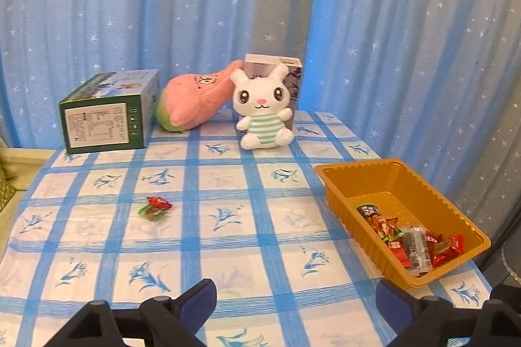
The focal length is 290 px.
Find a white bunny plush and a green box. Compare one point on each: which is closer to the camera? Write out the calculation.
White bunny plush: at (262, 100), depth: about 58.0 cm
Green box: at (107, 114), depth: about 50.0 cm
Compare the depths: 50.0 < 58.0
Answer: green box
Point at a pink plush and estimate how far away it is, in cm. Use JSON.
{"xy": [190, 100], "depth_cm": 60.0}
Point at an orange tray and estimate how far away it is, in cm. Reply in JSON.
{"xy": [388, 184], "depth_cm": 59.1}
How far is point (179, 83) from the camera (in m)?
0.613
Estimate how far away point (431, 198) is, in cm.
51.4
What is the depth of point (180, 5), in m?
0.656
